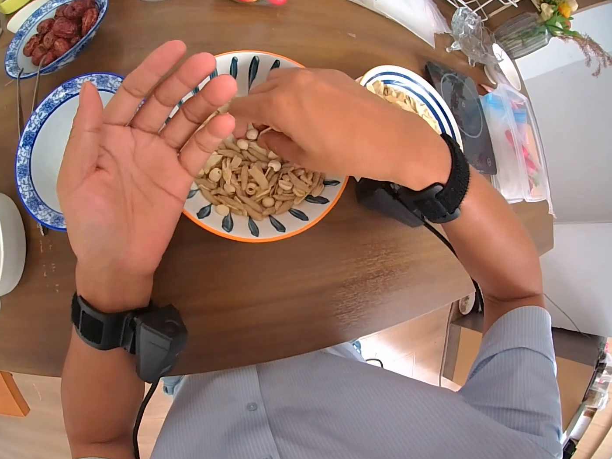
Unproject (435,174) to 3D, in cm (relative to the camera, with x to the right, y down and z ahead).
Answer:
(8.8, -3.7, 16.3)

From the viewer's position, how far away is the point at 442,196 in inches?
6.62

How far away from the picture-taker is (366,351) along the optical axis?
1.252 meters

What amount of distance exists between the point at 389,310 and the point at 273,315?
15.6 cm

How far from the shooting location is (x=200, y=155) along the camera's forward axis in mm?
159

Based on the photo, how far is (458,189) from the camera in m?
0.166

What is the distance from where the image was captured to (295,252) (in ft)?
0.897

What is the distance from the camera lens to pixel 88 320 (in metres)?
0.131

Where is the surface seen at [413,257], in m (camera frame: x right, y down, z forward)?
(0.147, 0.038, 0.341)

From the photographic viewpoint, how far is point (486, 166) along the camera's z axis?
0.433 m

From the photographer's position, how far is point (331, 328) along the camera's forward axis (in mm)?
291

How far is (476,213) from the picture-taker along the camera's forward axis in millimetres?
174

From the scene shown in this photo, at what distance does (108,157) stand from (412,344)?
1627 mm

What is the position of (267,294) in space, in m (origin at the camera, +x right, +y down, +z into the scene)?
(-0.038, 0.066, 0.263)

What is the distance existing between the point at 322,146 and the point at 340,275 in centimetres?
16.5

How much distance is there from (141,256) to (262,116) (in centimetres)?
12.7
